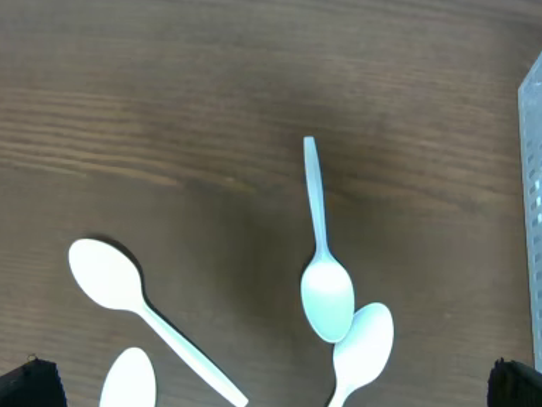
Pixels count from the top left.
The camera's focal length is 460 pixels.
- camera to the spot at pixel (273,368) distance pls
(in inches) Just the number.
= 12.3
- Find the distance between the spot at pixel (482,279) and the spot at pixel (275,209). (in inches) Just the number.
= 6.4
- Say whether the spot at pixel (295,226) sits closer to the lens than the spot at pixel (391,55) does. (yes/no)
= Yes
